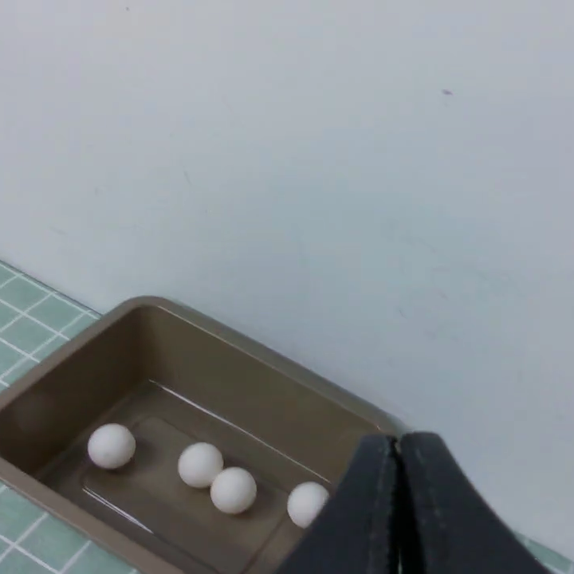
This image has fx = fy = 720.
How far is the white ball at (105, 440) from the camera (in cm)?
63.8
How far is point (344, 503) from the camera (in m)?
0.092
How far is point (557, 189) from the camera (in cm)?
47.2
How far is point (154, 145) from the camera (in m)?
0.615
